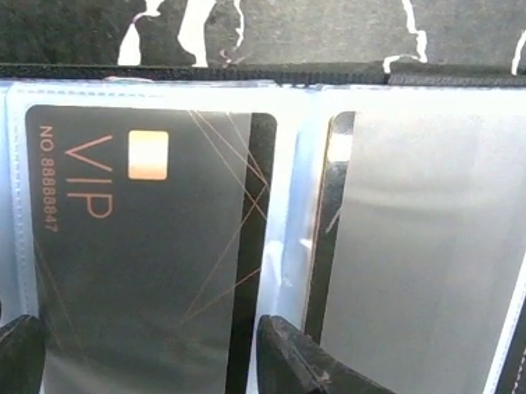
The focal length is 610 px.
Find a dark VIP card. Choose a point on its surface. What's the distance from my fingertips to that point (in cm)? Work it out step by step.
Where the fingertips would meet: pixel (145, 329), depth ≈ 14.9 cm
Dark VIP card: pixel (149, 178), depth ≈ 14.1 cm
Ahead = object depth − fingertip depth = 14.1 − 14.9 = -0.8 cm
Right of the fingertips ≈ 0.1 cm
Down from the fingertips ≈ -3.6 cm
Distance = √(ahead² + right² + down²) = √((-0.8)² + 0.1² + (-3.6)²) = 3.7 cm
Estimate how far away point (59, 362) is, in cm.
16.0
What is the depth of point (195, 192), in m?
0.143
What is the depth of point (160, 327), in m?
0.158
